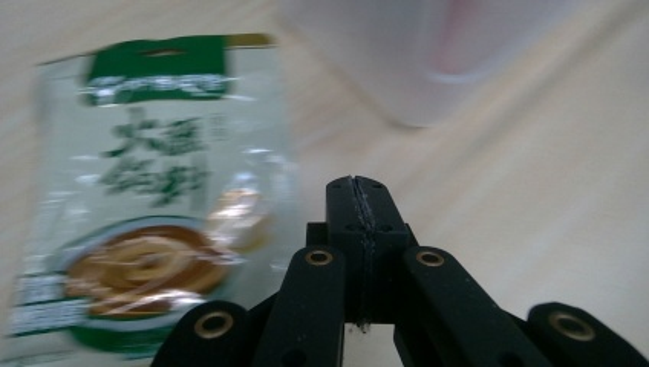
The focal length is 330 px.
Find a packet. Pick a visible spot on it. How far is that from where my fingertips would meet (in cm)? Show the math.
Where the fingertips would meet: pixel (352, 205), depth ≈ 11.4 cm
Packet: pixel (196, 165), depth ≈ 16.8 cm
Forward = object depth − fingertip depth = 16.8 − 11.4 = 5.4 cm
Right of the fingertips ≈ -7.5 cm
Down from the fingertips ≈ -1.7 cm
Total distance = √(forward² + right² + down²) = √(5.4² + (-7.5)² + (-1.7)²) = 9.4 cm
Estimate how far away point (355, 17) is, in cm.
21.0
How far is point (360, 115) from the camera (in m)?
0.183
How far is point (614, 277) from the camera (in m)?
0.152
